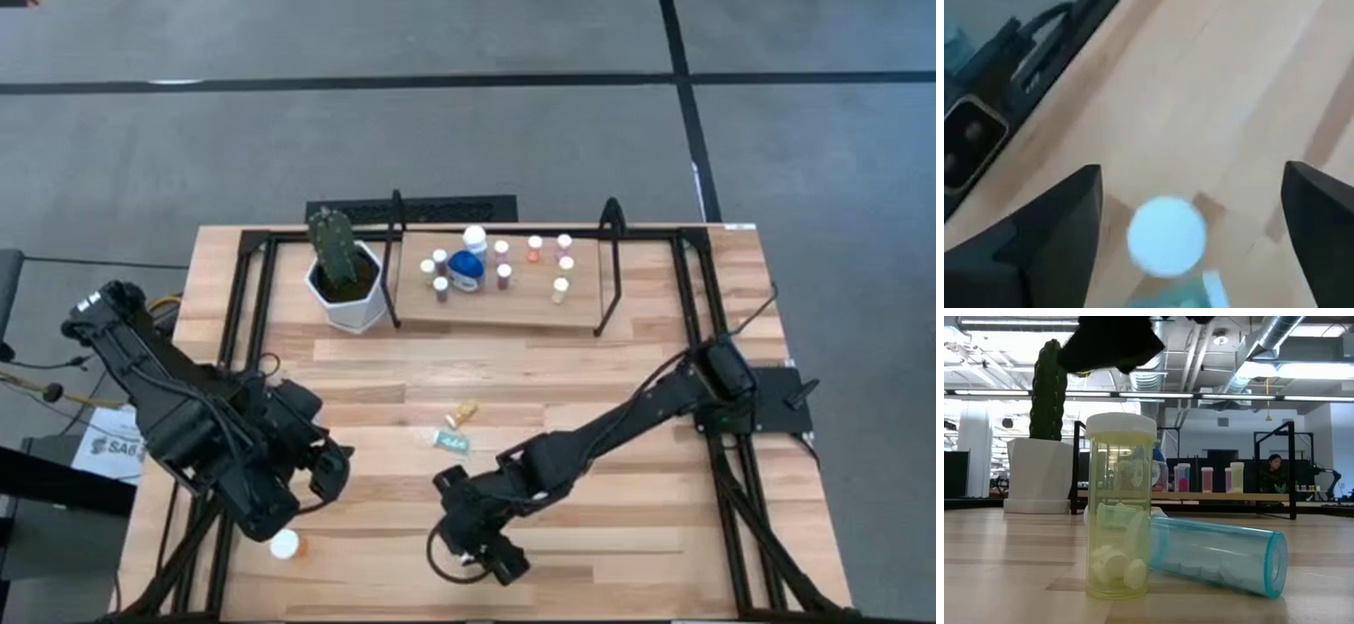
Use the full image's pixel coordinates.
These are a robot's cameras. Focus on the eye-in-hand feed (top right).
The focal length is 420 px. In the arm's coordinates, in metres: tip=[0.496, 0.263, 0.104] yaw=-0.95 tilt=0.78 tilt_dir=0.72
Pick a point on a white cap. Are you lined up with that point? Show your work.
White cap: at (1167, 237)
Where the gripper would land if lowered vertically: (1194, 206)
Offset right in the picture ≈ -0.009 m
Offset up in the picture ≈ -0.009 m
Picture right, in the arm's axes = (cos(yaw), sin(yaw)) = (cos(-0.95), sin(-0.95)) = (0.582, -0.813)
Picture up, in the arm's axes = (-sin(yaw), cos(yaw)) = (0.813, 0.582)
Move = offset right · picture right + offset up · picture up = -0.009 · (0.582, -0.813) + (-0.009) · (0.813, 0.582) = (-0.013, 0.002) m
New position = tip + move = (0.496, 0.263) + (-0.013, 0.002) = (0.483, 0.265) m
Length of the move = √((-0.013)² + 0.002²) = 0.013 m
Lined up (within 0.02 m)? 0.013 < 0.02, so yes
